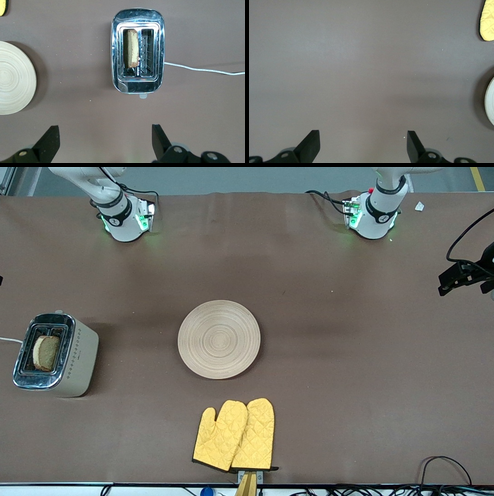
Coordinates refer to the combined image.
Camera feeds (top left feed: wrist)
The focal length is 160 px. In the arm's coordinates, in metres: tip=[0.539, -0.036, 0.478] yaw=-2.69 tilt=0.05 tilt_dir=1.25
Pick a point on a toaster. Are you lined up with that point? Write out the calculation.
Toaster: pixel (138, 51)
Where the gripper would land: (115, 75)
Offset right in the picture ≈ 0.067 m
Offset up in the picture ≈ 0.067 m
Picture right, in the arm's axes = (cos(yaw), sin(yaw)) = (cos(-2.69), sin(-2.69)) = (-0.900, -0.436)
Picture up, in the arm's axes = (-sin(yaw), cos(yaw)) = (0.436, -0.900)
Move = offset right × picture right + offset up × picture up = 0.067 × (-0.900, -0.436) + 0.067 × (0.436, -0.900) = (-0.031, -0.090) m
New position = tip + move = (0.539, -0.036) + (-0.031, -0.090) = (0.508, -0.126) m
Distance to move = √((-0.031)² + (-0.090)²) = 0.095 m
Lined up (within 0.02 m)? 0.095 ≥ 0.02, so no
